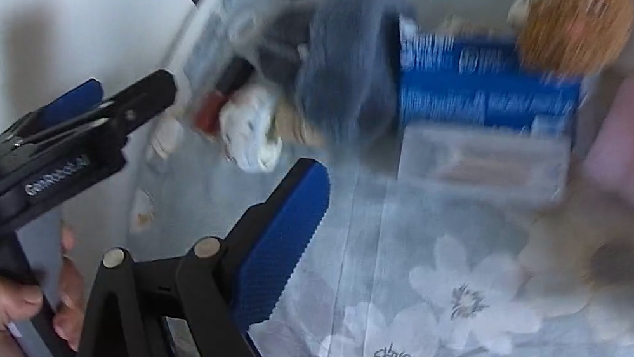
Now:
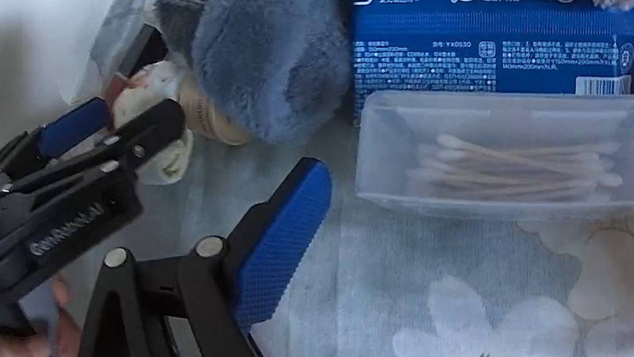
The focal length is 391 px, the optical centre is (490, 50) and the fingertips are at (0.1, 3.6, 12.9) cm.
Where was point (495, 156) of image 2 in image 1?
[478, 163]
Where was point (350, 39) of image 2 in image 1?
[397, 87]
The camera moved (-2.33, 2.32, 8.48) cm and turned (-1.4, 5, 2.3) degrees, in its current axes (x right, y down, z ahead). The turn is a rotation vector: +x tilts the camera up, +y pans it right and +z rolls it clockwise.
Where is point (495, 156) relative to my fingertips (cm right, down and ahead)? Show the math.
Same point in image 1: (478, 163)
Lens distortion: small
Corrected for the turn = (478, 163) rotated by (1.4, -5, -2.3) degrees = (448, 154)
Parallax in x = 448 − 495 = -47 px
Pixels from centre = 448 − 490 = -42 px
Depth = (focal length × move right − pixels from centre × move ahead) / parallax = (391 × (-2.33) − (-42) × 8.48) / (-47) = (-911.03 − (-356.16)) / (-47) = -554.87 / (-47) = 11.8 cm
Right of the camera = (x − centre x) × depth / focal length = (495 − 490) × 11.8 / 391 = 0.2 cm
Down from the camera = (y − centre y) × depth / focal length = (156 − 50) × 11.8 / 391 = 3.2 cm
From the fingertips = (right, down, depth) − fingertips = (0.2, 3.2, 11.8) − (0.1, 3.6, 12.9) = (0.1, -0.4, -1.1) cm
Between the fingers? yes
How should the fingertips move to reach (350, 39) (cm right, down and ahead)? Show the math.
Same point in image 1: (397, 87)
Lens distortion: small
Corrected for the turn = (397, 87) rotated by (1.4, -5, -2.3) degrees = (362, 83)
Parallax in y = 83 − 39 = 44 px
Pixels from centre = 83 − 50 = 33 px
Depth = (focal length × move down − pixels from centre × move ahead) / parallax = (391 × 2.32 − 33 × 8.48) / 44 = (907.12 − 279.84) / 44 = 627.28 / 44 = 14.3 cm
Right of the camera ≈ -5.3 cm
Down from the camera ≈ -0.4 cm
From the fingertips = (right, down, depth) − fingertips = (-5.3, -0.4, 14.3) − (0.1, 3.6, 12.9) = (-5.4, -4.0, 1.4) cm
Between the fingers? no
